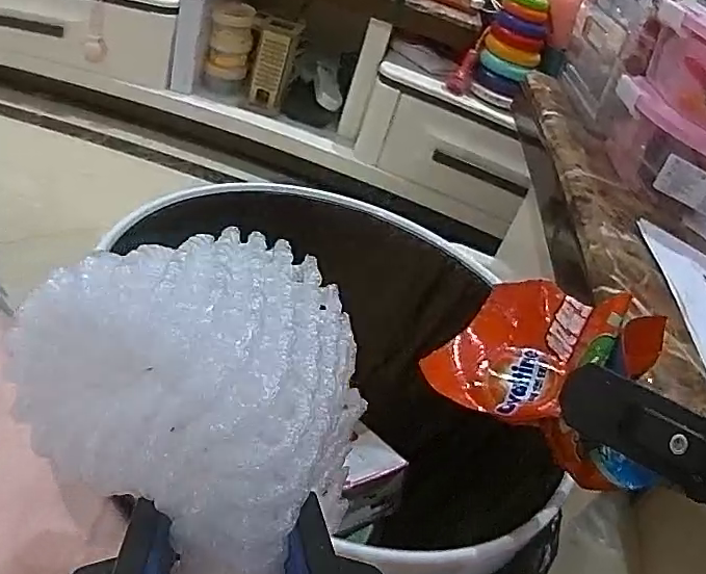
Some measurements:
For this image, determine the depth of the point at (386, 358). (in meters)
roughly 0.349 m

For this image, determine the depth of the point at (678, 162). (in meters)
roughly 0.606 m

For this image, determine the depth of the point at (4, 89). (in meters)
roughly 1.299 m

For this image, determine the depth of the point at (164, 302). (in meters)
roughly 0.099 m

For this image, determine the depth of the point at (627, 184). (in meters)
roughly 0.656 m

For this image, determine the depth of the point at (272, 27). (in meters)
roughly 1.228 m

